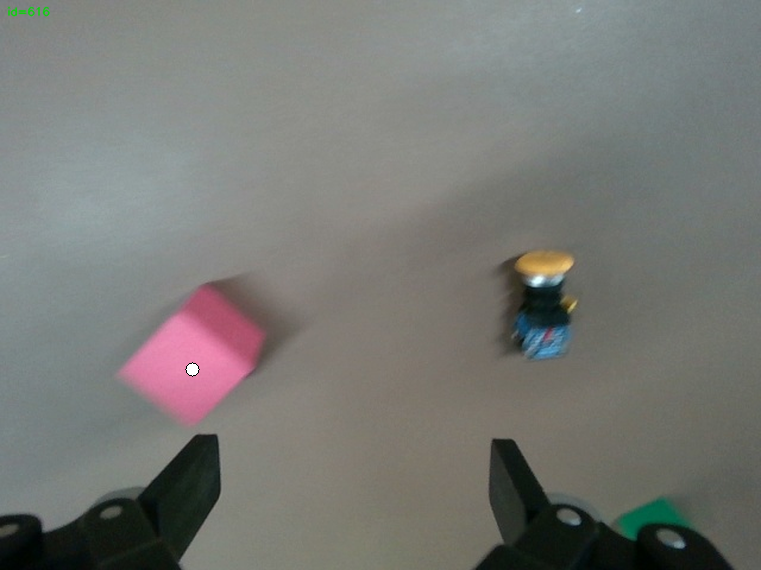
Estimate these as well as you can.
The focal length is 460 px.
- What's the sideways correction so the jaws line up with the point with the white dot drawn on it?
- Left: 11.2 centimetres.
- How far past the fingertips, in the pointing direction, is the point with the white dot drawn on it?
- 13.0 centimetres.
